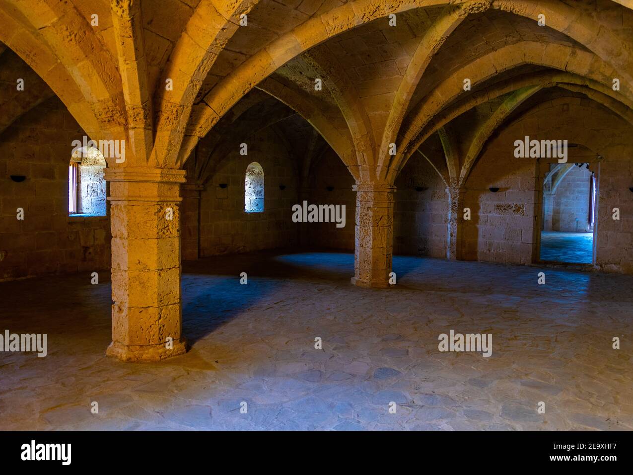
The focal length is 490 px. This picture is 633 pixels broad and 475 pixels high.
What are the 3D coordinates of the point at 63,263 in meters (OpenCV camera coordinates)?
(-4.32, 0.44, 8.40)

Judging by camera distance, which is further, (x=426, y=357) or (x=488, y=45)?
(x=488, y=45)

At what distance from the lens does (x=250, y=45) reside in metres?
4.58

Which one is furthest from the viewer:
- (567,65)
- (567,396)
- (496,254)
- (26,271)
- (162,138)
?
(496,254)

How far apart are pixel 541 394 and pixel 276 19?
3.85m

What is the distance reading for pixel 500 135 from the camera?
10.3m

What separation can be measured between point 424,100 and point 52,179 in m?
6.13

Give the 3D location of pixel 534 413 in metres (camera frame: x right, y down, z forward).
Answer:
(1.42, 1.15, 3.19)

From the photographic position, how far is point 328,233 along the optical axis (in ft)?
43.8

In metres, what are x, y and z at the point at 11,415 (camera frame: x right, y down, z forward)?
(-1.91, 1.11, 3.07)

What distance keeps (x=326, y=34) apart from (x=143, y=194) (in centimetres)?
231

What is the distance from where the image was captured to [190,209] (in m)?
10.3

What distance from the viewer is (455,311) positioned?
6.00 meters

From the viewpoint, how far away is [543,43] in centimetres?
600

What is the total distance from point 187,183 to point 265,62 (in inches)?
236

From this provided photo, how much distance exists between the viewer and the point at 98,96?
386cm

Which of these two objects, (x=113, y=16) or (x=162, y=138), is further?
(x=162, y=138)

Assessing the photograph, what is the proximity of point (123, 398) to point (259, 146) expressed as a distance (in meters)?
9.23

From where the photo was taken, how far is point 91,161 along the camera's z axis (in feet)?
29.2

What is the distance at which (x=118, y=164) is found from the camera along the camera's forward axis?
4019 millimetres

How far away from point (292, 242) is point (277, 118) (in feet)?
13.3

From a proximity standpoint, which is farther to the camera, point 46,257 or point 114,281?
point 46,257

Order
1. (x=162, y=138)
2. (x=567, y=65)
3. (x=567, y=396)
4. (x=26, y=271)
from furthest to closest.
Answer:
(x=26, y=271) > (x=567, y=65) > (x=162, y=138) > (x=567, y=396)
